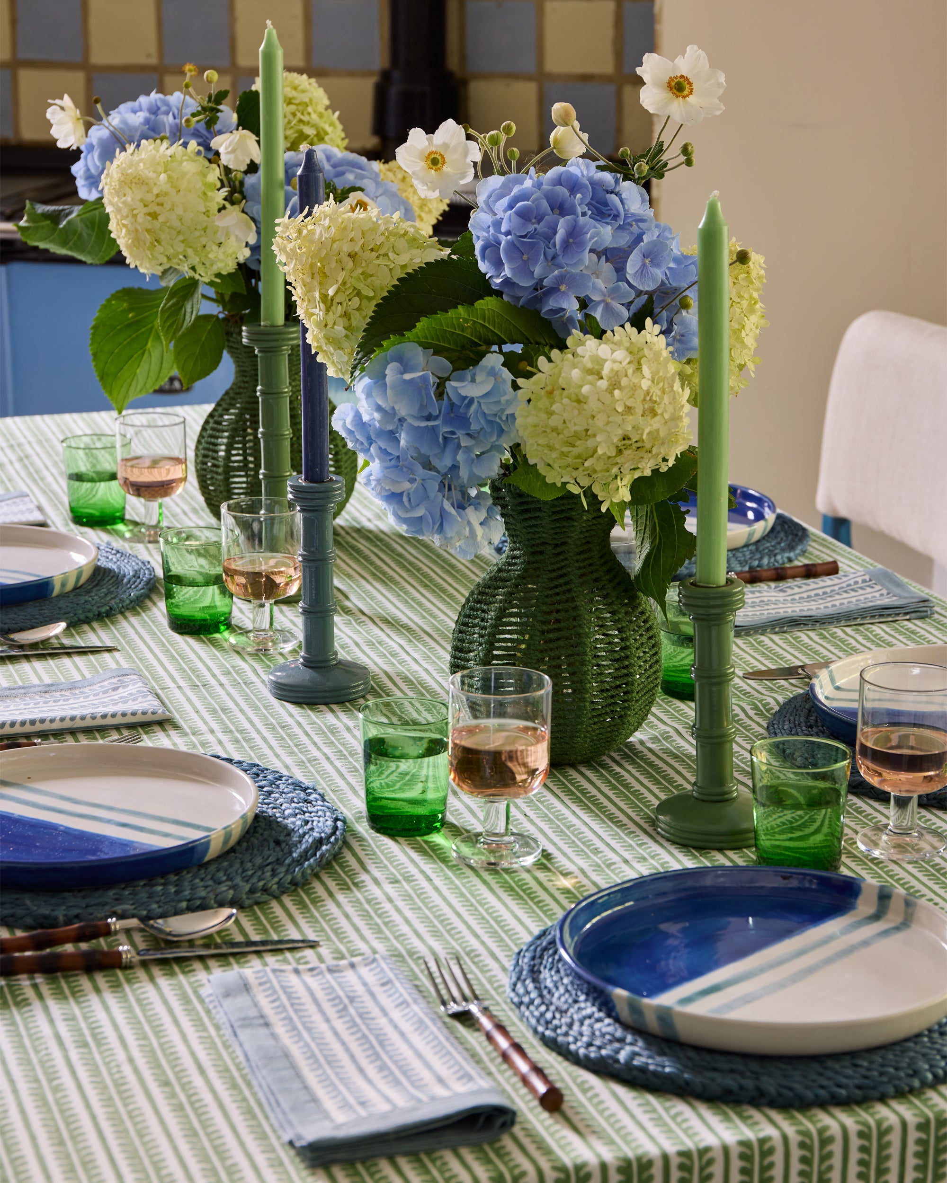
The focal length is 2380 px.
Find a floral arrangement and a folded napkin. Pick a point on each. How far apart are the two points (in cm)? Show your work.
Floral arrangement: at (524, 329), depth ≈ 175.5 cm
Folded napkin: at (354, 1061), depth ≈ 144.1 cm
Offset in the image plane ≈ 49.1 cm
Depth offset = 175.5 - 144.1 = 31.4 cm
Total distance = √(offset in the image plane² + depth offset²) = √(49.1² + 31.4²) = 58.3 cm
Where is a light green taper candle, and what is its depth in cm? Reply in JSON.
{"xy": [713, 395], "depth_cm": 170.4}
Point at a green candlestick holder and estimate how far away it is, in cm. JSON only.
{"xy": [711, 731], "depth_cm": 175.0}
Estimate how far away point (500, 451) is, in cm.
176.6
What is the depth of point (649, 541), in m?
1.851
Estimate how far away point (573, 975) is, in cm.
153.0
